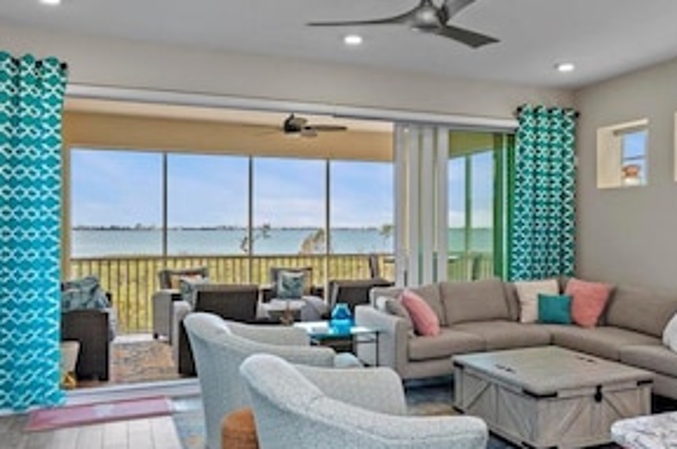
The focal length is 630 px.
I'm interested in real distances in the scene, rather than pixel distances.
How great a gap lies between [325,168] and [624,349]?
226 inches

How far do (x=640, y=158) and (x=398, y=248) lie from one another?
2.52 m

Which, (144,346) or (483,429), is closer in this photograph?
(483,429)

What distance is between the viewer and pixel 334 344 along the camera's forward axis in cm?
511

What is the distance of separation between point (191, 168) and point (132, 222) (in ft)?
3.55

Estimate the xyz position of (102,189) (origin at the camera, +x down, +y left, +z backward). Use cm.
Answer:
(-47, 309, -831)

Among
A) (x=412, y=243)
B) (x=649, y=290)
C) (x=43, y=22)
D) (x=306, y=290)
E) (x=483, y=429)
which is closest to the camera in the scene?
(x=483, y=429)

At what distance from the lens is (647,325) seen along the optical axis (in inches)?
202

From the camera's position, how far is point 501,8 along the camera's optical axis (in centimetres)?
415

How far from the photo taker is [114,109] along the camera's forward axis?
7.98 m

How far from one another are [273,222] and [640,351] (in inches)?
226

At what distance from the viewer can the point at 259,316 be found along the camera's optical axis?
20.7ft

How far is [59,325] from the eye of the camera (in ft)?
15.9

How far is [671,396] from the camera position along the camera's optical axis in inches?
171

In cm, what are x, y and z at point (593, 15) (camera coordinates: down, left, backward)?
(-145, -178, -428)

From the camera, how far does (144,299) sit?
8.40 meters

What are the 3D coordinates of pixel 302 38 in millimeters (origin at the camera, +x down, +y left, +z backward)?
(-1453, 277, -4876)

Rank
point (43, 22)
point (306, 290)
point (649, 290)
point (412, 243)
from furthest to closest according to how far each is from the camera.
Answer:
1. point (306, 290)
2. point (412, 243)
3. point (649, 290)
4. point (43, 22)

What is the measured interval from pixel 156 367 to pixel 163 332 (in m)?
1.27

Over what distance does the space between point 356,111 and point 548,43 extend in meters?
1.74

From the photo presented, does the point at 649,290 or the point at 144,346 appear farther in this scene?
the point at 144,346

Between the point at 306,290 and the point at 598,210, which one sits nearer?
the point at 598,210

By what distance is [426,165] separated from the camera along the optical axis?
635 cm
